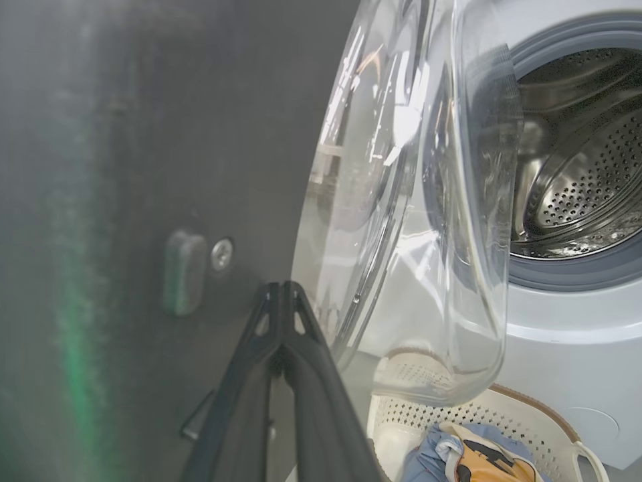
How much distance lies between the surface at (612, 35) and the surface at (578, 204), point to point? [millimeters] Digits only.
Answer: 456
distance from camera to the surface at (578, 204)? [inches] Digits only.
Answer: 28
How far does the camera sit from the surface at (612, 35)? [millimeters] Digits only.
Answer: 350
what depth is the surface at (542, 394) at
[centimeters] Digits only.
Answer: 55
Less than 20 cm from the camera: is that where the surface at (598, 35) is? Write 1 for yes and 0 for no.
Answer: 0
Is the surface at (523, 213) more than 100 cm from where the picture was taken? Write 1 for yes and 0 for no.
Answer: 0
